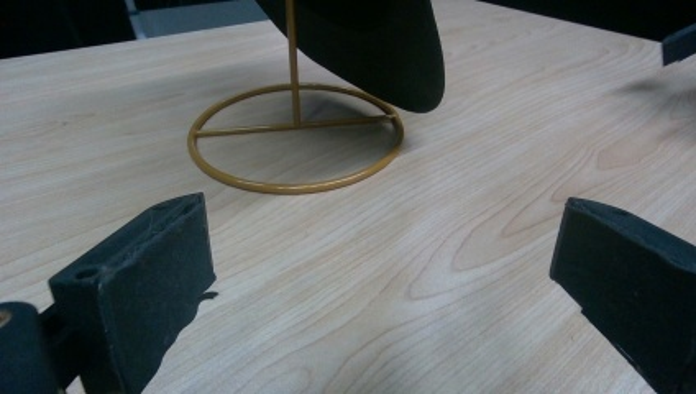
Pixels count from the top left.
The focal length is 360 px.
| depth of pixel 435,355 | 14 centimetres |
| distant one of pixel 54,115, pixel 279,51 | pixel 279,51 |
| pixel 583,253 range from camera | 8 centimetres |
